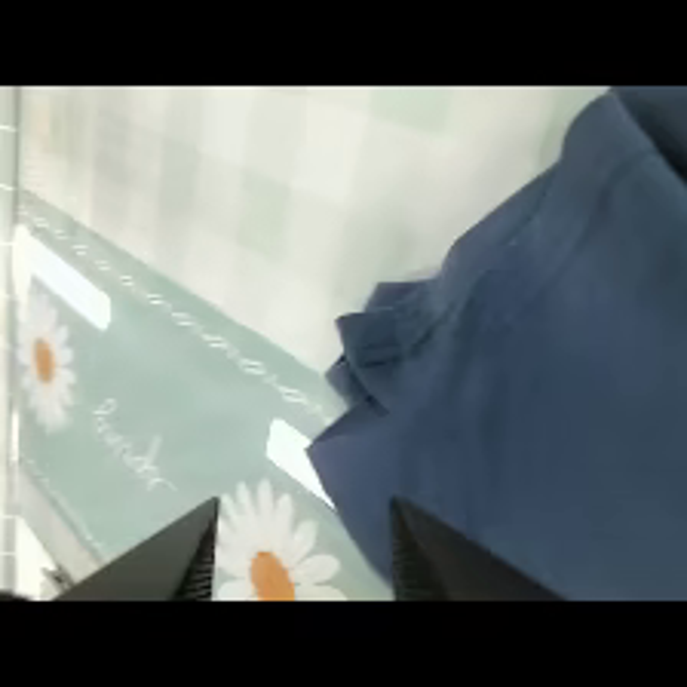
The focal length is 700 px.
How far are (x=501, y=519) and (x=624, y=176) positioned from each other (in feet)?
0.435

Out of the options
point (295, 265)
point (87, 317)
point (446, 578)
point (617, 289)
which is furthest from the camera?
point (87, 317)

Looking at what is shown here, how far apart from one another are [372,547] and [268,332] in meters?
0.123

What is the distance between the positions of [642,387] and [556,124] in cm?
9.1

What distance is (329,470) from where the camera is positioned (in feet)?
1.131

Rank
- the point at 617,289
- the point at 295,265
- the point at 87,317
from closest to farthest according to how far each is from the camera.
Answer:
the point at 617,289 → the point at 295,265 → the point at 87,317

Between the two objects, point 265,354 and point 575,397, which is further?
point 265,354

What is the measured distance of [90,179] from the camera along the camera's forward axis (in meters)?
0.510

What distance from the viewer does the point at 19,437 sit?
2.346ft

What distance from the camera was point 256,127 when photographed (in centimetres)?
35.7

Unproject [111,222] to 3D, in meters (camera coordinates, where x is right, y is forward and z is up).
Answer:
(-0.131, 0.494, 0.112)

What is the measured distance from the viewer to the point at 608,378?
9.20 inches

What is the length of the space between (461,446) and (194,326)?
0.203 m

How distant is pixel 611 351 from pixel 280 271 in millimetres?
175

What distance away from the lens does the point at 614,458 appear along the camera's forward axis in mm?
237

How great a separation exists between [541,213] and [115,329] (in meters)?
0.348

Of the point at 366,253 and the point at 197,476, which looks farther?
the point at 197,476

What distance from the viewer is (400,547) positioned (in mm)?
180

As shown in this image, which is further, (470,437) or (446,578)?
(470,437)

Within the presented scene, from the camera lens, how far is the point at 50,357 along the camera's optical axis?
0.619 metres

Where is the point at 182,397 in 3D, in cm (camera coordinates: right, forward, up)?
(-7.5, 45.3, -1.0)

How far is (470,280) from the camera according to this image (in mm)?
265

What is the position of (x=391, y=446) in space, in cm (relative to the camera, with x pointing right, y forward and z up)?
(4.1, 31.0, -2.9)
